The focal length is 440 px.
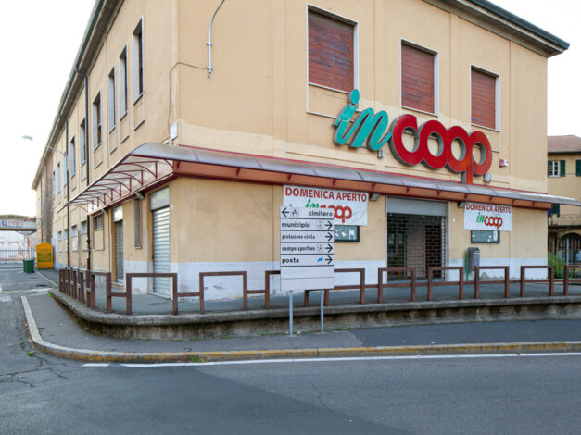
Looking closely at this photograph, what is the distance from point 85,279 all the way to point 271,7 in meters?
7.88

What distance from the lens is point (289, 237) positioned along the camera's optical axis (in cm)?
777

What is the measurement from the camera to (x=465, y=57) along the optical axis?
15.2 meters

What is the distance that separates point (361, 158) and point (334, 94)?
6.37 ft

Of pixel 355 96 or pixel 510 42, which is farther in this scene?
pixel 510 42

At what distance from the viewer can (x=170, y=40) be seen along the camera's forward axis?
10241mm

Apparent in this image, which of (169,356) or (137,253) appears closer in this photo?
(169,356)

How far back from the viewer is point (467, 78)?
15157 mm

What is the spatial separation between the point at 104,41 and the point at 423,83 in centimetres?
1145

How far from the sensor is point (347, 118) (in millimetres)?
12152

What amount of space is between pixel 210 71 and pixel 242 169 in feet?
7.75

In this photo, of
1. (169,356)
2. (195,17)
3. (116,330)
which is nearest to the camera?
(169,356)

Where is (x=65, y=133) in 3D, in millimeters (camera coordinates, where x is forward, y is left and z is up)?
(26386, 13203, 4921)

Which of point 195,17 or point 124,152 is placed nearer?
point 195,17

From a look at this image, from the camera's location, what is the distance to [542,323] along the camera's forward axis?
9670mm

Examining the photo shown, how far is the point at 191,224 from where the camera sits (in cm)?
992

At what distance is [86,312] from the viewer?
28.5 ft

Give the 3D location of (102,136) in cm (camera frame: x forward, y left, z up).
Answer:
(1708, 716, 309)

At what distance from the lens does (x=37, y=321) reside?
389 inches

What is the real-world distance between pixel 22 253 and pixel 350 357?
4252 centimetres

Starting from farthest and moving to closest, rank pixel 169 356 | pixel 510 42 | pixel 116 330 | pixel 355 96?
pixel 510 42 > pixel 355 96 > pixel 116 330 > pixel 169 356

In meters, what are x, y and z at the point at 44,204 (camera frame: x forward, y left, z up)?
(37.71, 20.62, 1.12)

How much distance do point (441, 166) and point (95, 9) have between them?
12.7m
